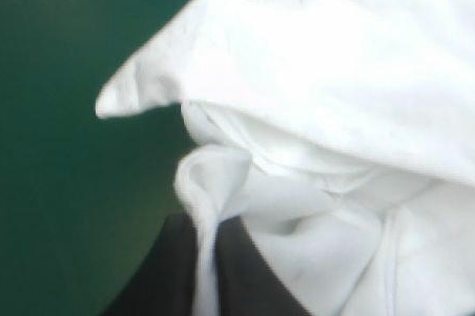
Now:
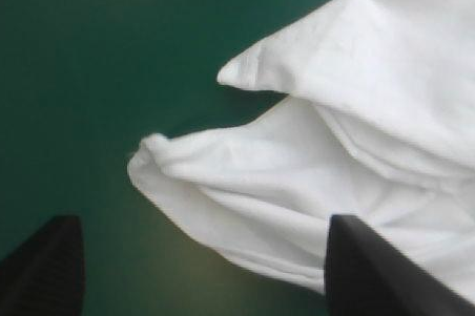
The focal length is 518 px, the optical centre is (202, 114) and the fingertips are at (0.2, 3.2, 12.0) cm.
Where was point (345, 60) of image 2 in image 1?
[221, 55]
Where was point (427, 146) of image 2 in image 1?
[314, 137]
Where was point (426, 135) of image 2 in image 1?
[310, 126]
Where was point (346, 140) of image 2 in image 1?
[245, 144]
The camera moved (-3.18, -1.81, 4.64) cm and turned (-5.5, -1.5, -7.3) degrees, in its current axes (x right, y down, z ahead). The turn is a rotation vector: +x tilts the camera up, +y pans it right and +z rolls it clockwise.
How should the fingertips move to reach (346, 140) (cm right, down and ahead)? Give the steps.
Match in image 1: (245, 144)
Lens distortion: small
Corrected for the turn = (245, 144) rotated by (5.5, 1.5, 7.3) degrees = (258, 100)
Parallax in x = 258 − 346 = -88 px
Pixels from centre = 258 − 202 = 56 px
Depth = (focal length × move right − pixels from centre × move ahead) / parallax = (518 × (-3.18) − 56 × 4.64) / (-88) = (-1647.24 − 259.84) / (-88) = -1907.08 / (-88) = 21.7 cm
Right of the camera = (x − centre x) × depth / focal length = (346 − 202) × 21.7 / 518 = 6.0 cm
Down from the camera = (y − centre y) × depth / focal length = (140 − 114) × 21.7 / 518 = 1.1 cm
Offset = (right, down, depth) − fingertips = (6.0, 1.1, 21.7) − (0.2, 3.2, 12.0) = (5.8, -2.1, 9.7) cm
Between the fingers? no
